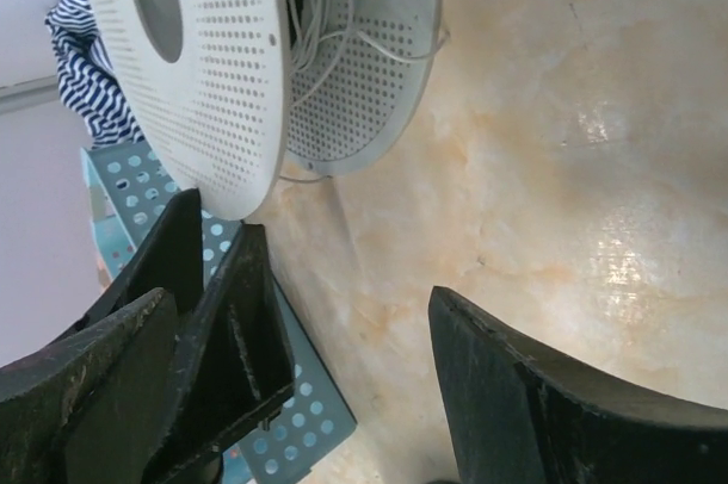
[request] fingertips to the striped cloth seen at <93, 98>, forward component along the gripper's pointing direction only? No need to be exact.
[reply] around 34 centimeters
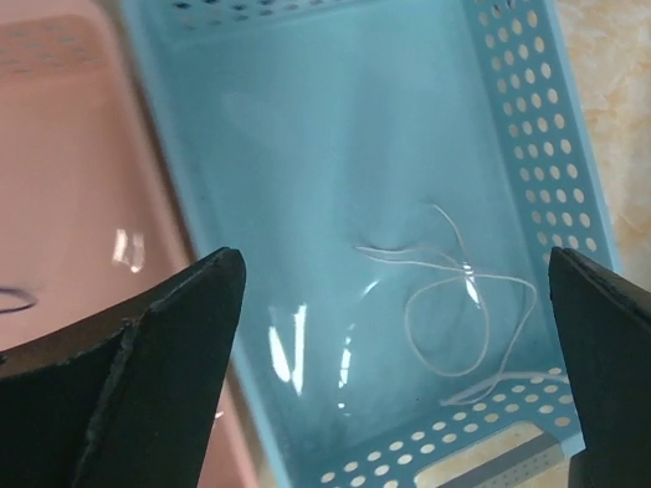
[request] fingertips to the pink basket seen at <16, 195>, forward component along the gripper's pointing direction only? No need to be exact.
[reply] around 10 centimeters
